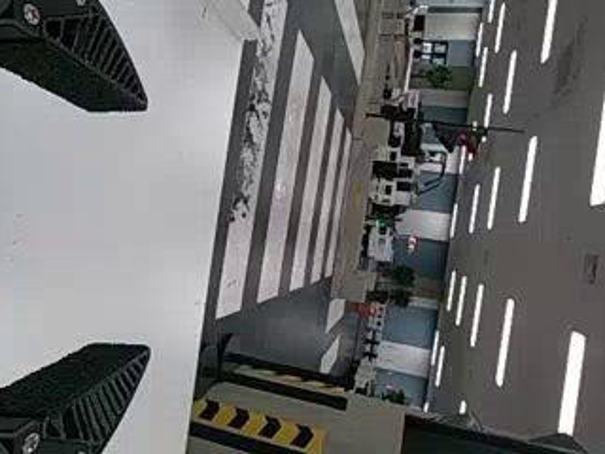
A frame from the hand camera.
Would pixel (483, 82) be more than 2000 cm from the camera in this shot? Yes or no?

No

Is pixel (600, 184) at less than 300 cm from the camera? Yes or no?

No

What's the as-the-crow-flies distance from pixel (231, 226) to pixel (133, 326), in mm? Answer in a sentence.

The segment joining pixel (231, 226) and pixel (133, 326) has a length of 2096 mm.

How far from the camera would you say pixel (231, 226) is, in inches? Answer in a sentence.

Pixel (231, 226) sits 102.8 in from the camera.

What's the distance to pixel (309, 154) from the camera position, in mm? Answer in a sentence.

From the viewpoint of this photo, pixel (309, 154) is 4167 mm away.

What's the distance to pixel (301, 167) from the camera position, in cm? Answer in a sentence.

The distance between the lens and pixel (301, 167) is 397.8 cm.

